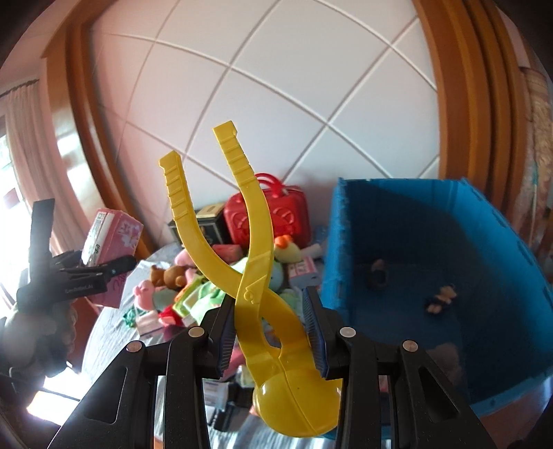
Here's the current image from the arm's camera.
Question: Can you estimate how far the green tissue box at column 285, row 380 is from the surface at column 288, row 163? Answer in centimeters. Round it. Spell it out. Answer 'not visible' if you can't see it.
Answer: not visible

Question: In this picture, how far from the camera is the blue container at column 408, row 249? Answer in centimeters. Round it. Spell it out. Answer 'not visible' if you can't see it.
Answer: fifty-nine centimetres

